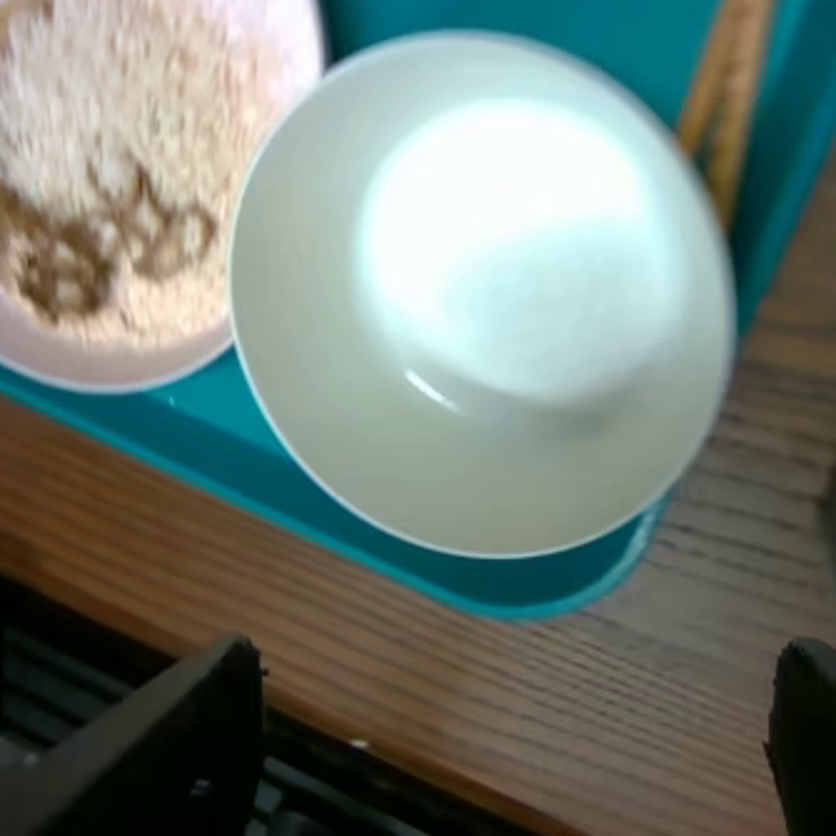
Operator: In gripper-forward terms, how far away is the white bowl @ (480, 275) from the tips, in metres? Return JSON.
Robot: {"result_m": 0.134}
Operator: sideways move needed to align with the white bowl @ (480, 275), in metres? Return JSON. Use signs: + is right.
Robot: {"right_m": -0.010}
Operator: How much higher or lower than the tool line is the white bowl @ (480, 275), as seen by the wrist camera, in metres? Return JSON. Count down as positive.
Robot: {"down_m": -0.008}
